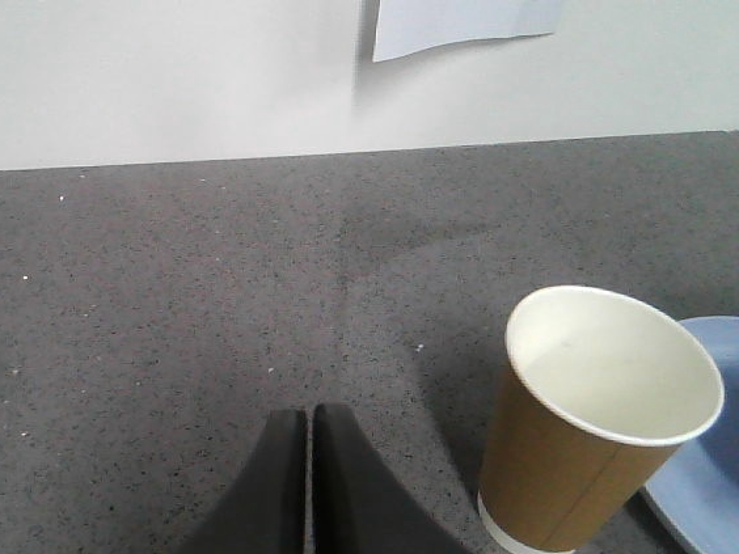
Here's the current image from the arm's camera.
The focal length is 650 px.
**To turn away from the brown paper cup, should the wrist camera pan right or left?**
left

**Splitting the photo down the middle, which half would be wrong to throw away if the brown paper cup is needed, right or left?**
right

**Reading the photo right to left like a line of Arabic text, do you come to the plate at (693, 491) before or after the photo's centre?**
before

